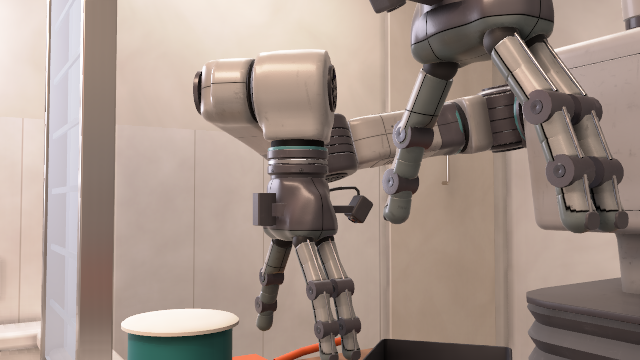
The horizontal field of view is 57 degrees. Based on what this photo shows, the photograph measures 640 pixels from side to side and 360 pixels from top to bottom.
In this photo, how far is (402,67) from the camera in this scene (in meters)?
3.02

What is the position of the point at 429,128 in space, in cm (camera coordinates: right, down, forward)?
(7.3, -3.4, 39.6)

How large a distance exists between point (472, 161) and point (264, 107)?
2844 mm

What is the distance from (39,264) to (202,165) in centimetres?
72.0

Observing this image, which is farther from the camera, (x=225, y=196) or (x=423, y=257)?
(x=423, y=257)

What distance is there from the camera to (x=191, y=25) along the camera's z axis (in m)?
2.47

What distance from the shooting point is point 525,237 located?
10.863 feet

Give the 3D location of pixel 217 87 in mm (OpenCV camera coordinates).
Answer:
(-98, -88, 564)

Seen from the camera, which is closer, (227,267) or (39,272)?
(39,272)

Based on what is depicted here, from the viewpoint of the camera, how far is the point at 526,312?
3.29m

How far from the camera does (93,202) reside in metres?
1.24

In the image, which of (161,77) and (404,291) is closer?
(161,77)

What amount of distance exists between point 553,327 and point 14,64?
6.621 ft

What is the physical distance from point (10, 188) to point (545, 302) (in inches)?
75.15

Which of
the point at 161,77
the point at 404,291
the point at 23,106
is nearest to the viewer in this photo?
the point at 23,106

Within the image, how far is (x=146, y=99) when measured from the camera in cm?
236.0

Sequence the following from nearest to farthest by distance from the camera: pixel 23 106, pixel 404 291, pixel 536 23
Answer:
pixel 536 23 < pixel 23 106 < pixel 404 291

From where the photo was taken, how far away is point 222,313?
2.465 feet

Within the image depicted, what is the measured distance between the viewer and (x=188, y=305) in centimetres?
242.0

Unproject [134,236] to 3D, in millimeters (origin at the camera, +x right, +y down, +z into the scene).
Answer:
(-726, 221, 2317)

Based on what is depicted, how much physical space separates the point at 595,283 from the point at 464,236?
7.410 ft

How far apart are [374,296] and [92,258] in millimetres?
1883

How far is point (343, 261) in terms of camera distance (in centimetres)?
282.4
